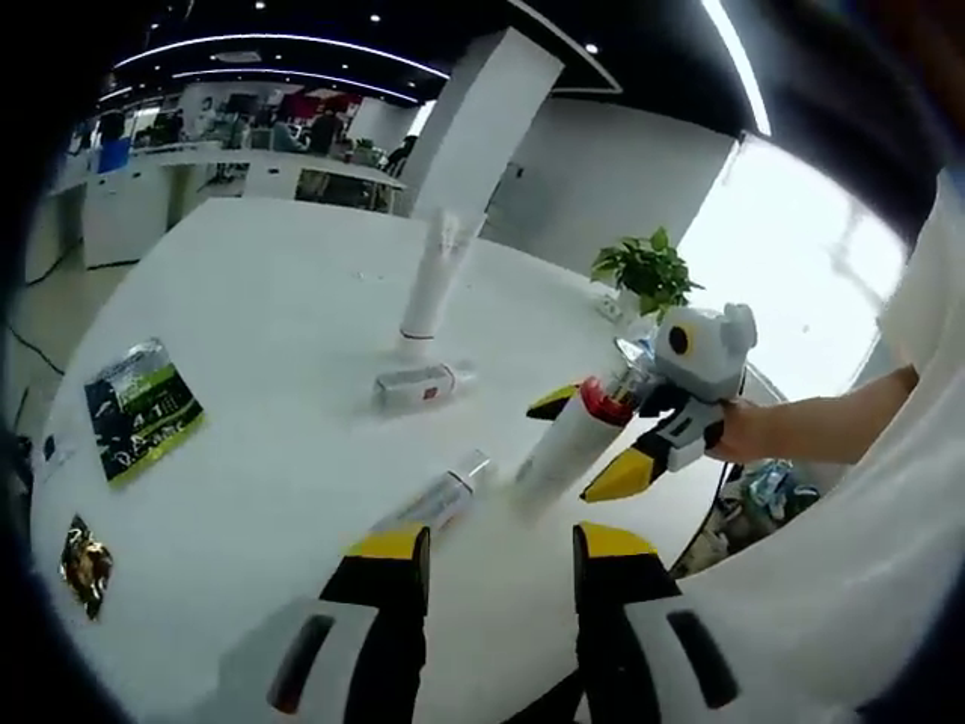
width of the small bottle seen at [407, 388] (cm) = 3.7
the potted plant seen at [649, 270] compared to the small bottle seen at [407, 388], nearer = small bottle
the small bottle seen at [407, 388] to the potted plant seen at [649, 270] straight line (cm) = 93.2
